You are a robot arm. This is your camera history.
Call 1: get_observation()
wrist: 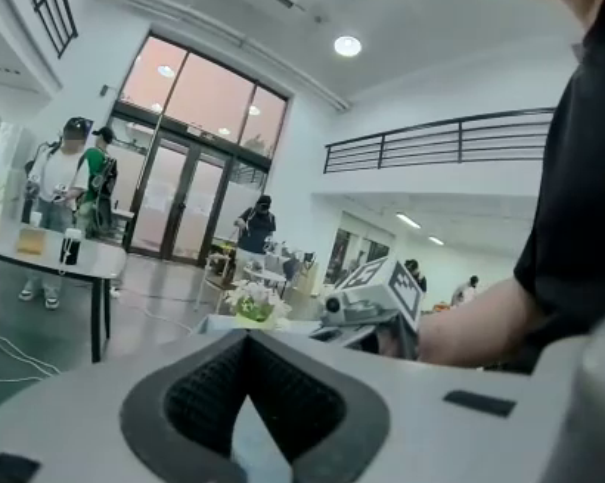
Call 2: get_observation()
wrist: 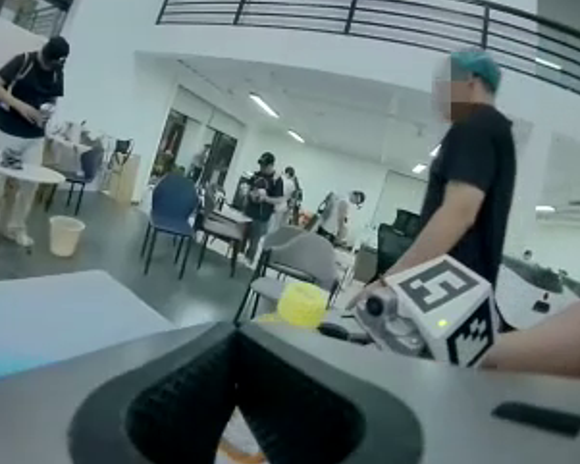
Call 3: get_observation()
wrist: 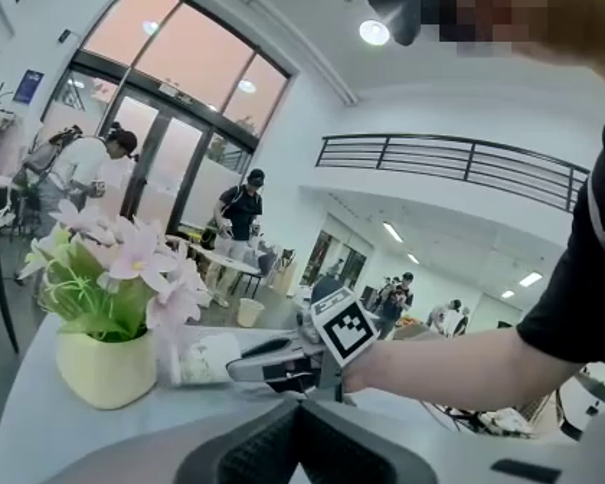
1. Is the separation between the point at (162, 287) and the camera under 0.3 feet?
No.
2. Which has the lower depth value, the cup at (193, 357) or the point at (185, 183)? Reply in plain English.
The cup at (193, 357) sits closer.
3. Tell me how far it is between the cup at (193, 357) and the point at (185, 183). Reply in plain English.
roughly 12.9 feet
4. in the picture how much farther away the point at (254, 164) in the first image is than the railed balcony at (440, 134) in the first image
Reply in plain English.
3.8 feet farther.
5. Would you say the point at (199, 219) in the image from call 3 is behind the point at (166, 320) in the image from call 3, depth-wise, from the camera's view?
Yes.
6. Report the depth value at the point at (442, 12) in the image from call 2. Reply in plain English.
Around 8.7 feet.
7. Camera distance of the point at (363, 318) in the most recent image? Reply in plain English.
Estimated at 0.8 feet.
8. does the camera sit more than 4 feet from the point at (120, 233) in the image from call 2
Yes.
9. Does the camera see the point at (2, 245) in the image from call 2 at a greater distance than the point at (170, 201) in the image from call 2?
No.
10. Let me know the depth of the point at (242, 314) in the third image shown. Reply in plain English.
The camera is 7.2 feet from the point at (242, 314) in the third image shown.
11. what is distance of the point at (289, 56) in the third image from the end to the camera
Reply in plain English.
The depth is 13.2 feet.
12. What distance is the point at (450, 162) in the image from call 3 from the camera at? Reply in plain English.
Close to 10.3 feet.
